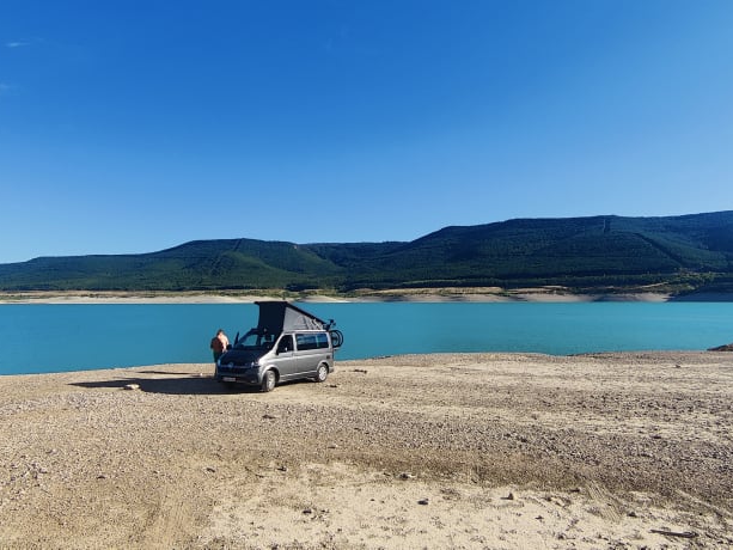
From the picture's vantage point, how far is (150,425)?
29.9 feet

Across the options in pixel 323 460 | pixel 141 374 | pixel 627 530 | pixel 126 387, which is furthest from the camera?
pixel 141 374

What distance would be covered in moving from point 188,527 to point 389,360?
17.8 m

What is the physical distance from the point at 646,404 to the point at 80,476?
434 inches

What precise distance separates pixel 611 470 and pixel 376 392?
23.2ft

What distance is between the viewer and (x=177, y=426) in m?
9.08

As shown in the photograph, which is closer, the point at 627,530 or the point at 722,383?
the point at 627,530

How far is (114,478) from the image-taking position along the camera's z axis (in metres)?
6.35

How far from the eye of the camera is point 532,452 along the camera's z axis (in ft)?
25.0

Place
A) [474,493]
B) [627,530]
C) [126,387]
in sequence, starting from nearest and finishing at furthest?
[627,530], [474,493], [126,387]

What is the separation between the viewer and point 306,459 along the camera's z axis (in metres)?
7.25

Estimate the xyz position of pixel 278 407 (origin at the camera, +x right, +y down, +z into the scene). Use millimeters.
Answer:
(-1881, 2817, 11087)

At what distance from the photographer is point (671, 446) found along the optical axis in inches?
316

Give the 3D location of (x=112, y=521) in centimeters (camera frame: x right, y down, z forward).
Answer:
(-253, 247, 520)

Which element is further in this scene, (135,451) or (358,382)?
(358,382)

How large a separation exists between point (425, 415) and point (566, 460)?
3458 mm

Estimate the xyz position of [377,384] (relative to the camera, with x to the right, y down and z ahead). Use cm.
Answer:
(30, 310, 1476)

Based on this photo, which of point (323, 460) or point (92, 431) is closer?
point (323, 460)

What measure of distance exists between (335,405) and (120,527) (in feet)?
21.3

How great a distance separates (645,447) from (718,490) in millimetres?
1729

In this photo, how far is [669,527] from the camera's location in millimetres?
5222

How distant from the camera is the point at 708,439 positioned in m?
8.50

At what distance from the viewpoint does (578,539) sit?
4958 millimetres
